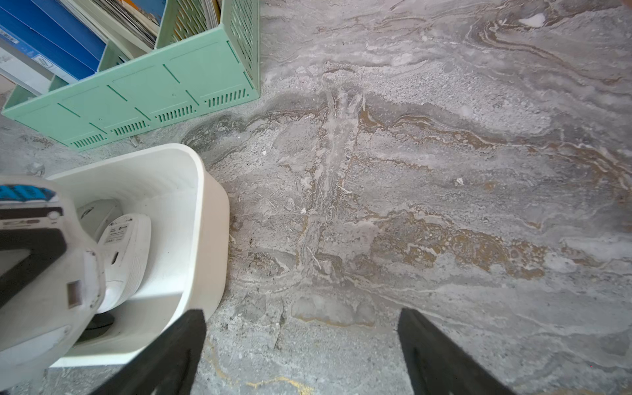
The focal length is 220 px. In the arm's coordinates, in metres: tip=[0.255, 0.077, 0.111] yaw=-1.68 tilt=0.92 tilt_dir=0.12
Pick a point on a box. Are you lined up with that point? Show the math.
Box: pixel (201, 177)
Spot straight below the gripper: (338, 312)
Gap right in the image ≈ -0.101 m
Gap up in the image ≈ 0.096 m
Image right, in the arm's axes = (cos(yaw), sin(yaw)) = (cos(-1.68), sin(-1.68)) = (-0.109, -0.994)
Image up, in the arm's axes = (-sin(yaw), cos(yaw)) = (0.994, -0.109)
Move = gap right · image right + gap up · image up = -0.101 · (-0.109, -0.994) + 0.096 · (0.994, -0.109) = (0.106, 0.090) m
Goal = tip + move = (0.255, 0.077) + (0.106, 0.090) = (0.361, 0.167) m
Length of the move = √(0.106² + 0.090²) = 0.139 m
Lined up (within 0.02 m)? 0.139 ≥ 0.02, so no
